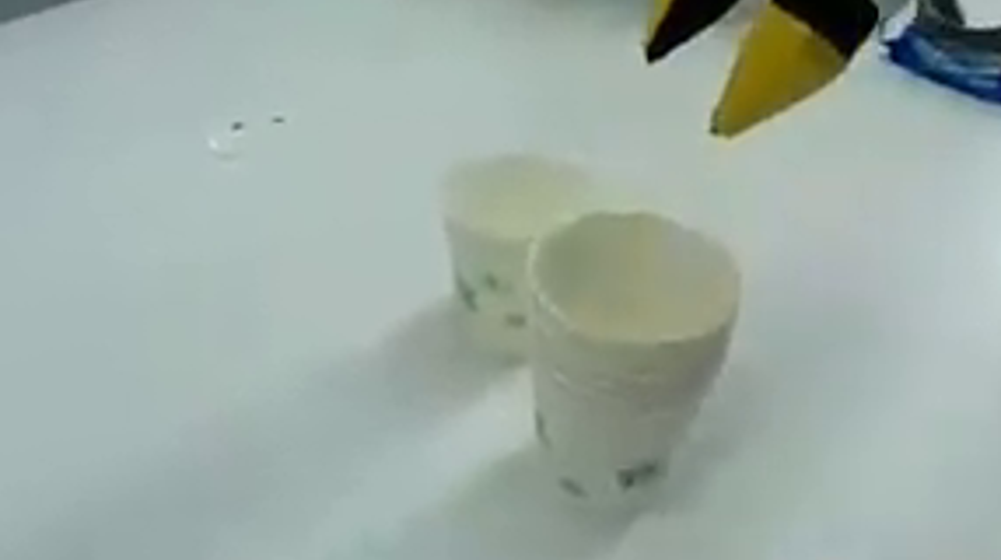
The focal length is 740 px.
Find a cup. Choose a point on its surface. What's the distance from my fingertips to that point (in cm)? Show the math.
Where the fingertips would meet: at (550, 529), depth ~ 12.4 cm
Cup: at (509, 204), depth ~ 34.1 cm
Forward = object depth - fingertip depth = 34.1 - 12.4 = 21.7 cm
Right of the fingertips ~ -2.3 cm
Down from the fingertips ~ -6.8 cm
Total distance = sqrt(forward**2 + right**2 + down**2) = sqrt(21.7**2 + (-2.3)**2 + (-6.8)**2) = 22.9 cm
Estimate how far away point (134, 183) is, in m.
0.486
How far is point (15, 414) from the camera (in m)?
0.303
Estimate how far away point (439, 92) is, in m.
0.632
